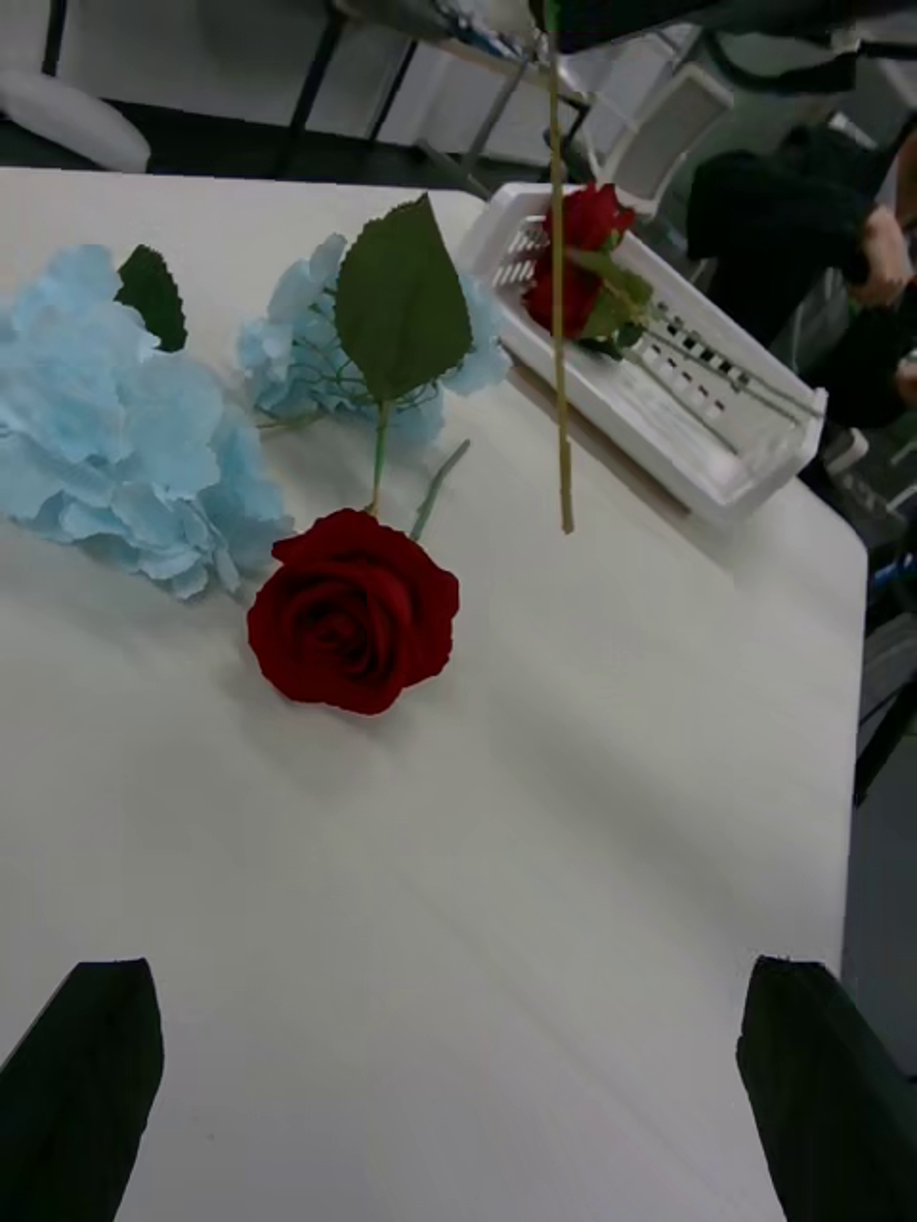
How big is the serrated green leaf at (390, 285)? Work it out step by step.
True span: about 9.2 cm
Edges: (368, 227), (427, 382)
Span in the image = sqrt((427 - 368)^2 + (382 - 227)^2) = 166 px
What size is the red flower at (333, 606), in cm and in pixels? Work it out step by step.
True span: about 8.8 cm
Edges: (259, 592), (450, 630)
Span in the image = sqrt((450 - 259)^2 + (630 - 592)^2) = 195 px
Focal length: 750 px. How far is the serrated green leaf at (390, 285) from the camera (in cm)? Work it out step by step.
Distance from the camera = focal length * true span / span in the image = 750 * 9.2 / 166 = 41.6 cm
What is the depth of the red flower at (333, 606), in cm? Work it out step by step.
Distance from the camera = focal length * true span / span in the image = 750 * 8.8 / 195 = 33.8 cm
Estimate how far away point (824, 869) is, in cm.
48.2
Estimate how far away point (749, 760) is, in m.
0.52
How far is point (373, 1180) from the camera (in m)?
0.24
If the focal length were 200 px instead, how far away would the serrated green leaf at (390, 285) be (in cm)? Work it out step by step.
Distance from the camera = focal length * true span / span in the image = 200 * 9.2 / 166 = 11.1 cm
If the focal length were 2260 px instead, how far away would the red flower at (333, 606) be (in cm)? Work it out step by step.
Distance from the camera = focal length * true span / span in the image = 2260 * 8.8 / 195 = 102.0 cm
